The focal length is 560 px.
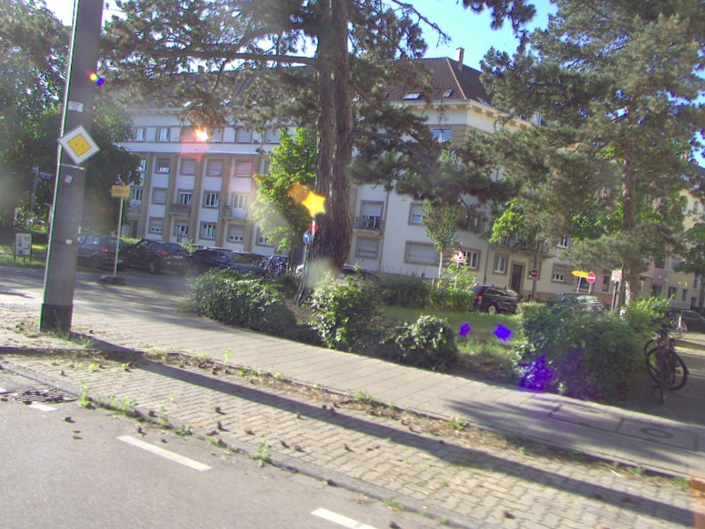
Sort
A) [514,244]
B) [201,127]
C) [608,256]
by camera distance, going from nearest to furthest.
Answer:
[201,127] < [608,256] < [514,244]

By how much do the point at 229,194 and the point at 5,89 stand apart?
85.5ft

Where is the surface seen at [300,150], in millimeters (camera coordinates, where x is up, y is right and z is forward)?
(6831, -3193, 35683)

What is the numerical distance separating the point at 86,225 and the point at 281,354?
2647 cm

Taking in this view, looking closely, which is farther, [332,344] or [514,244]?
[514,244]

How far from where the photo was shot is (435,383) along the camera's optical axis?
291 inches

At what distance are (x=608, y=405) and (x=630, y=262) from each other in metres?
15.6

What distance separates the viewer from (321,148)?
13737mm

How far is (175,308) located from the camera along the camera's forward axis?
13213 millimetres

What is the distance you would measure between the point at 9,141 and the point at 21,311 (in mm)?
25824

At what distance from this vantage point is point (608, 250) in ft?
68.9

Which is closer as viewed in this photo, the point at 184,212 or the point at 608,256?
the point at 608,256

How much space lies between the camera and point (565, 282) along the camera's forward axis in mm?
51941

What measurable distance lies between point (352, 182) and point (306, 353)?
4520 millimetres

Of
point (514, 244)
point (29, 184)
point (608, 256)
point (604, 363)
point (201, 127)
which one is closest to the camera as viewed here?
point (604, 363)

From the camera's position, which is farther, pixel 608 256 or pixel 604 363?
pixel 608 256

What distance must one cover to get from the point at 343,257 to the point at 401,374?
605 centimetres

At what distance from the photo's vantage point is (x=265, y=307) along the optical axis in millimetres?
10149

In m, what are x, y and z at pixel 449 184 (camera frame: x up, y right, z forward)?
(1.47, 1.88, 10.75)

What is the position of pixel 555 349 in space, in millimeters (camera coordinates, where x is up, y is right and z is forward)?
(-1112, 2755, 7399)

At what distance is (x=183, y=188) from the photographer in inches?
2358

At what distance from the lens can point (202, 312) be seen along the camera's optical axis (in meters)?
12.3

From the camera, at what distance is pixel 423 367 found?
838 cm
